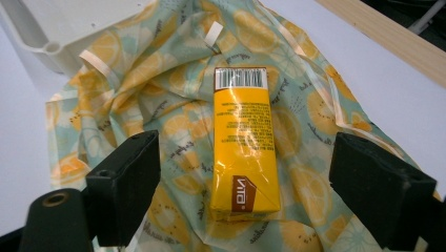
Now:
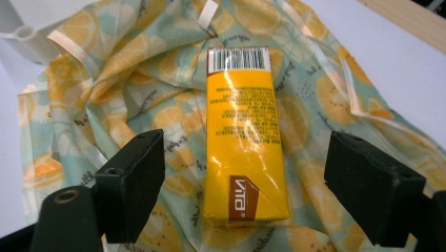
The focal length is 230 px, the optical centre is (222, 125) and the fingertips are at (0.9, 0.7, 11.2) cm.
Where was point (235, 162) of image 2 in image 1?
[237, 165]
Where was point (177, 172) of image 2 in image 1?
[185, 173]
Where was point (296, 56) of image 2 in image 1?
[290, 73]
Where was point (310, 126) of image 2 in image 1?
[301, 135]
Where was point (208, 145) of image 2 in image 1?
[215, 150]
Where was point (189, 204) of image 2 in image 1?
[196, 200]
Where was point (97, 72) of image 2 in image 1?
[118, 85]
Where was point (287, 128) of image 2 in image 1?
[281, 136]
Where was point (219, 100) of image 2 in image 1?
[224, 113]
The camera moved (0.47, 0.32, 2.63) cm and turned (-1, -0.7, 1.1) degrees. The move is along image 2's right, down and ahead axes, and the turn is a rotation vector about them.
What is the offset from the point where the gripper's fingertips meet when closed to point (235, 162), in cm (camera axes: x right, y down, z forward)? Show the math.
Same point in image 1: (237, 165)
Lens distortion: small
With the camera's turn undone = (237, 165) rotated by (1, 0.7, -1.1) degrees = (241, 161)
Parallax in x = 241 − 235 = 6 px, too small to triangulate
Depth ≈ 11.4 cm
Right of the camera = (x − centre x) × depth / focal length = (235 − 222) × 11.4 / 230 = 0.6 cm
Down from the camera = (y − centre y) × depth / focal length = (162 − 125) × 11.4 / 230 = 1.8 cm
Offset = (right, down, depth) − fingertips = (0.6, 1.8, 11.4) − (0.9, 0.7, 11.2) = (-0.3, 1.1, 0.2) cm
Is that point where the fingertips would close? maybe
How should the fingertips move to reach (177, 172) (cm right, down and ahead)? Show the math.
Same point in image 1: (185, 173)
Lens distortion: small
With the camera's turn undone = (185, 173) rotated by (1, 0.7, -1.1) degrees = (189, 169)
Parallax in x = 189 − 177 = 12 px
Pixels from centre = 189 − 222 = -33 px
Depth = (focal length × move right − pixels from centre × move ahead) / parallax = (230 × 0.47 − (-33) × 2.63) / 12 = (108.1 − (-86.79)) / 12 = 194.89 / 12 = 16.2 cm
Right of the camera = (x − centre x) × depth / focal length = (177 − 222) × 16.2 / 230 = -3.2 cm
Down from the camera = (y − centre y) × depth / focal length = (172 − 125) × 16.2 / 230 = 3.3 cm
Offset = (right, down, depth) − fingertips = (-3.2, 3.3, 16.2) − (0.9, 0.7, 11.2) = (-4.1, 2.6, 5.0) cm
Is that point where the fingertips would close? no
